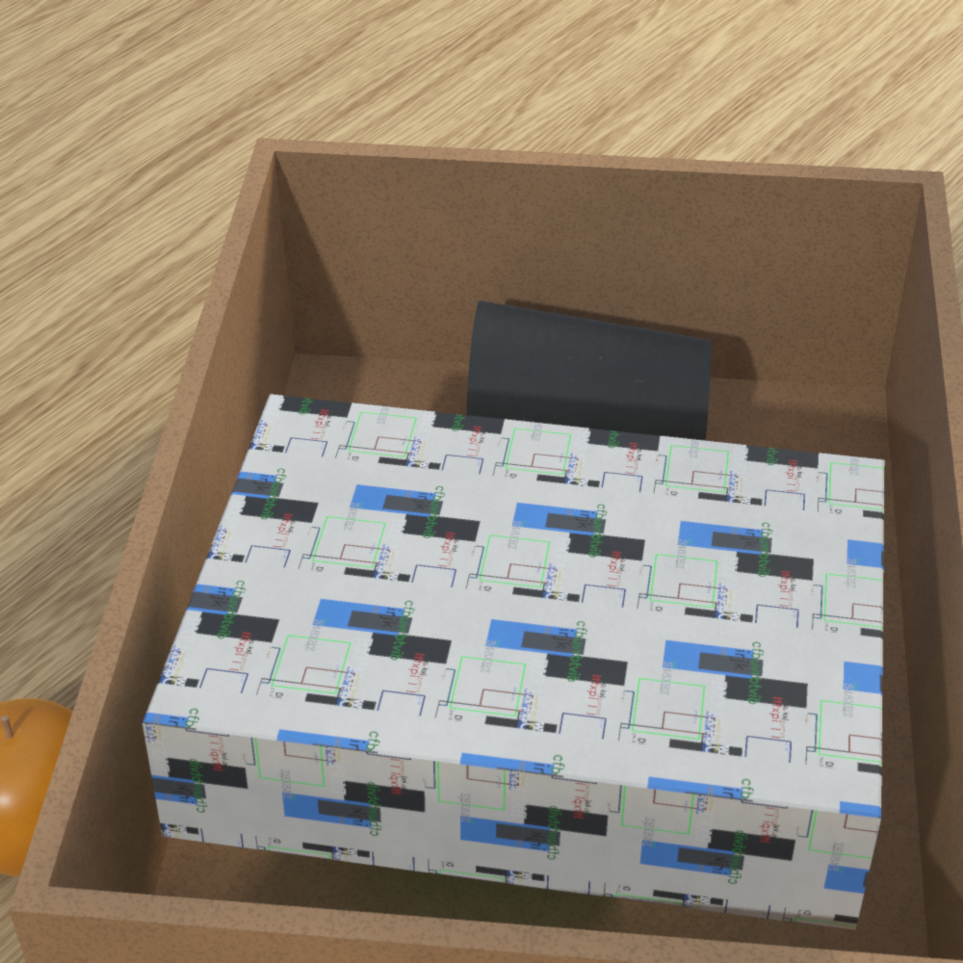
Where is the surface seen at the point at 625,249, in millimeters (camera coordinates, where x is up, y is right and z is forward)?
(104, 65, 857)

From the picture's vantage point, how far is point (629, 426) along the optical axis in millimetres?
810

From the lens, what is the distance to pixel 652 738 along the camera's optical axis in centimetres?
57.4

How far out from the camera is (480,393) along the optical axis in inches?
31.70

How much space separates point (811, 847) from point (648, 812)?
1.94 inches

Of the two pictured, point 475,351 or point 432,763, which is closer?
point 432,763

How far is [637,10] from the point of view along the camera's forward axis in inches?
45.24

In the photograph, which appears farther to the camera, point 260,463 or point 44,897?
point 260,463

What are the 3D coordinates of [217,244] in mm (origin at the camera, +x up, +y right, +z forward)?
(123, -137, 988)

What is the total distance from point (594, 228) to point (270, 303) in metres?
0.149

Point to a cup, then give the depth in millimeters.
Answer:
(586, 374), 807 millimeters

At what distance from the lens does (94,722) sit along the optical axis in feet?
2.007

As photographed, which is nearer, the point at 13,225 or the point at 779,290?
the point at 779,290

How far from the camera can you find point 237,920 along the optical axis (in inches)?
22.00

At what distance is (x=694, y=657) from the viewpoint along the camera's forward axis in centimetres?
59.9

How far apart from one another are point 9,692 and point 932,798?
36.7 cm

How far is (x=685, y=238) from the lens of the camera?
33.44 inches

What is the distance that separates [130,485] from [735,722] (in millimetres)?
374
